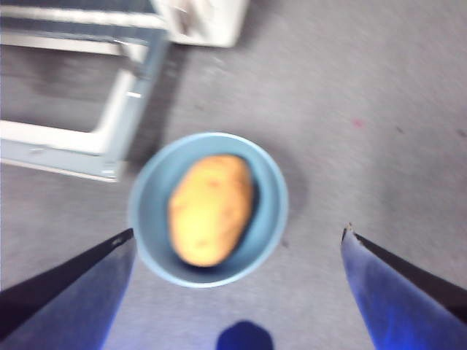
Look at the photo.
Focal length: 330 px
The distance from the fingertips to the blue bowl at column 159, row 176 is 17 centimeters.
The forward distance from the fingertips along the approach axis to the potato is 11 centimeters.
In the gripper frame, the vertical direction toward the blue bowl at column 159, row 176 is down.
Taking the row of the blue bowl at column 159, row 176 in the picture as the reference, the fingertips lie below it.
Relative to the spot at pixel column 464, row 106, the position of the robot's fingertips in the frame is lower.
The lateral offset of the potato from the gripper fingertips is 2 centimeters to the left.
